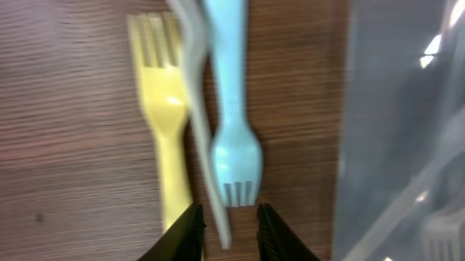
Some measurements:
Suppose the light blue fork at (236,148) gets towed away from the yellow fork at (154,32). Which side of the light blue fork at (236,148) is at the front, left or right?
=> right
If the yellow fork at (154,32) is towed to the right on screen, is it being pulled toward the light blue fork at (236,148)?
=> yes
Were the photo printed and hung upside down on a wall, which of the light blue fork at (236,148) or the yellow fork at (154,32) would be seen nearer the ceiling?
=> the light blue fork
